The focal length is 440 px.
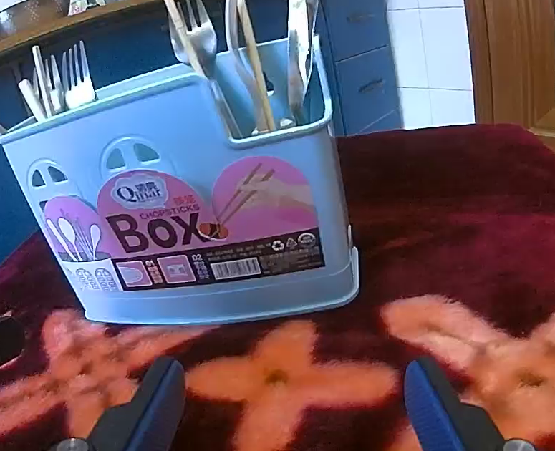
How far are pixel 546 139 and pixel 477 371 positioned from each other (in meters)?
1.410

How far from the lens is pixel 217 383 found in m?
0.201

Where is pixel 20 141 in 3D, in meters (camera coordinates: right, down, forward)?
(-0.148, -0.050, 0.219)

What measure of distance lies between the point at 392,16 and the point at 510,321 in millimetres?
1508

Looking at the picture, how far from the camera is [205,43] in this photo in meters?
0.237

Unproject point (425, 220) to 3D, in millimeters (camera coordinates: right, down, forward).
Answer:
(106, -4, 303)

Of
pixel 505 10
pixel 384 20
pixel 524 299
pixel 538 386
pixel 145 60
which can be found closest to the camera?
pixel 538 386

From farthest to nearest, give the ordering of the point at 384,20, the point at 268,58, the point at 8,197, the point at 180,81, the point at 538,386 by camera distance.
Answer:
the point at 384,20 → the point at 8,197 → the point at 268,58 → the point at 180,81 → the point at 538,386

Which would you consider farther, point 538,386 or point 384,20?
point 384,20

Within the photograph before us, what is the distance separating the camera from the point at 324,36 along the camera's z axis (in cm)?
118.2

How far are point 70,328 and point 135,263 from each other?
0.266 feet

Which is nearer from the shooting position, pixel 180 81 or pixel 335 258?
pixel 180 81

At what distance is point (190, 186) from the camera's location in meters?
0.214

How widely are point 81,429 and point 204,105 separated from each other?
0.168 meters

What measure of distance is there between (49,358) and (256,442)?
15.9 cm

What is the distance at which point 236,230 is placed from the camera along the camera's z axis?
0.226m

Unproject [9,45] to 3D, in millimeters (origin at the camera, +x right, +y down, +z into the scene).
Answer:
(-426, -292, 562)

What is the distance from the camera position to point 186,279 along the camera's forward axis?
246 millimetres

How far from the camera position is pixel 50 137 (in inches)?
8.34

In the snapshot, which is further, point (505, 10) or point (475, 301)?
point (505, 10)

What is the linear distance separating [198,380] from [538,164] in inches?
13.26

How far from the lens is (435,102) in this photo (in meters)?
1.509

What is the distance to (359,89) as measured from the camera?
4.479 feet
